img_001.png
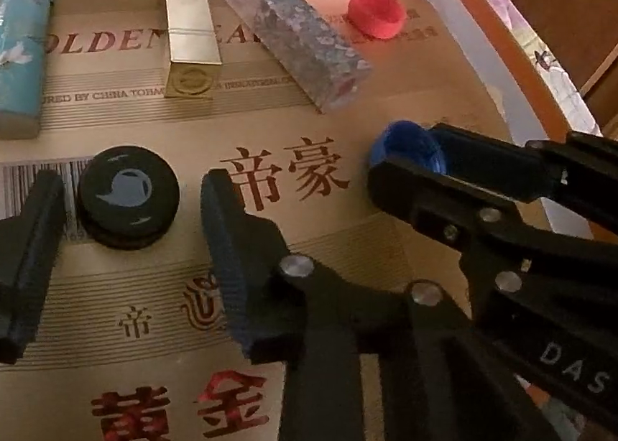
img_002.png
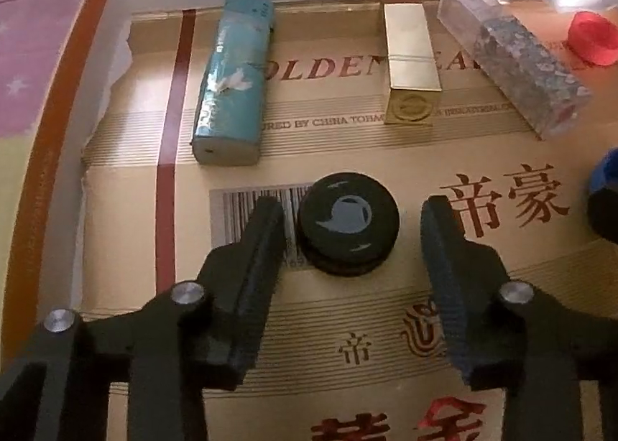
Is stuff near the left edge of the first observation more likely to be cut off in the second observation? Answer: no
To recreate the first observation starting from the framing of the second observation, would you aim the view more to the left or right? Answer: right
